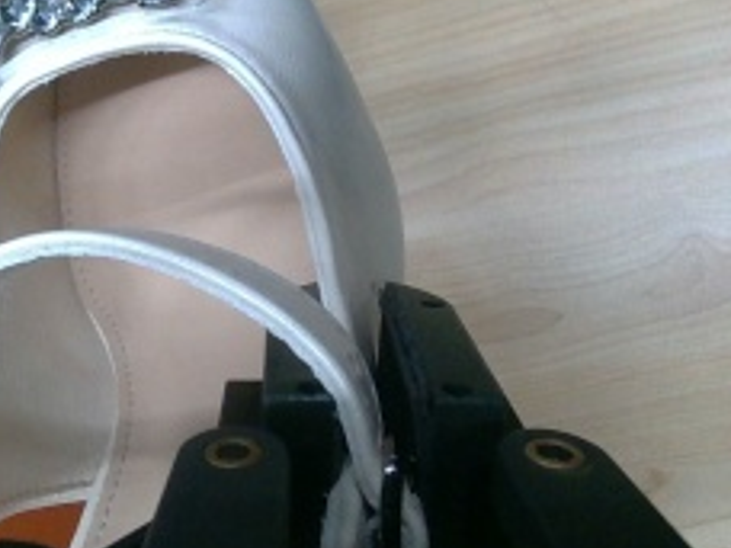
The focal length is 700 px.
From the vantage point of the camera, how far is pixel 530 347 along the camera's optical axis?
0.258 metres

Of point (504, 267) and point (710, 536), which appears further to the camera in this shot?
point (504, 267)

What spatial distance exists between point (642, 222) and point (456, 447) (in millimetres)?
208

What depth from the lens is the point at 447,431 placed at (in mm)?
75

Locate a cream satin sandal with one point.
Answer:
(152,219)

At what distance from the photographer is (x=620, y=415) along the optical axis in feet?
0.807

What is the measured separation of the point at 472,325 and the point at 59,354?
0.529 ft

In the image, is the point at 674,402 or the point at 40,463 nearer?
the point at 40,463

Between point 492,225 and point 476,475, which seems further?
point 492,225

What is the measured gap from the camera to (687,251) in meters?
0.254

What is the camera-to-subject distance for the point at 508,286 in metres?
0.266

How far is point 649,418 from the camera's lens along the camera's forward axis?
0.244 m

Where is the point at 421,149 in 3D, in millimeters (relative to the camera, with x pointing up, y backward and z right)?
(50, -288, 22)

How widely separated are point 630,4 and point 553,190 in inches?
3.05

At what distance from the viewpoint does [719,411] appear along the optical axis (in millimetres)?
239

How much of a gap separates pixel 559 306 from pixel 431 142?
0.270 feet

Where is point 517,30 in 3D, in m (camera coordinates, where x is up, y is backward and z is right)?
(0.096, -0.290, 0.059)

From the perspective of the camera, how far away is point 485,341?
26.3cm
